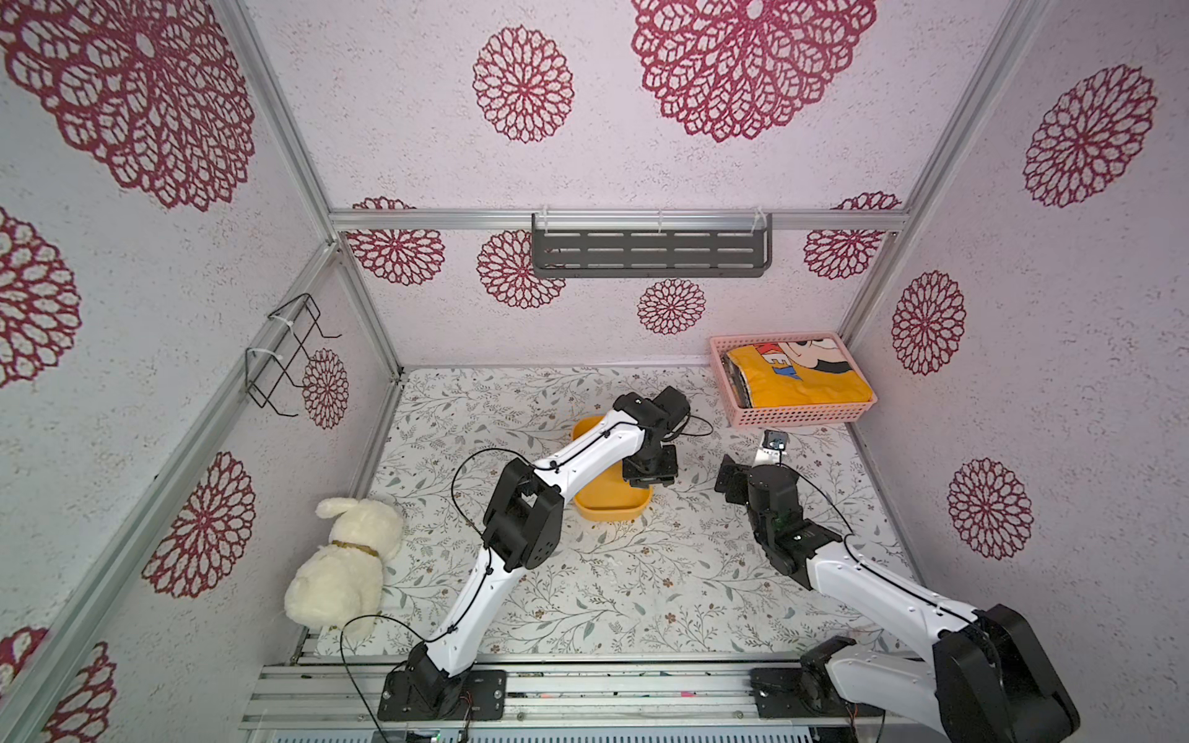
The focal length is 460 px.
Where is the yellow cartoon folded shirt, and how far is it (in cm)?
(792, 373), 112.1 cm
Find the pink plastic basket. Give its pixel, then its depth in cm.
(739, 416), 107.0 cm
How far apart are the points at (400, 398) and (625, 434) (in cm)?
76.4
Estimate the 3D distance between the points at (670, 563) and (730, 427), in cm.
38.0
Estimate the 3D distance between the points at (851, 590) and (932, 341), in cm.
63.6
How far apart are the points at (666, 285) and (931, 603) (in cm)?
82.9
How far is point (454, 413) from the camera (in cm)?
115.0
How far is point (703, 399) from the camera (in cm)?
118.0
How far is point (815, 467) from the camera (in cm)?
104.3
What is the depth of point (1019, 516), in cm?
73.8
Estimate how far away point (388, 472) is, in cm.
104.0
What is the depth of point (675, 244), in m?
0.953
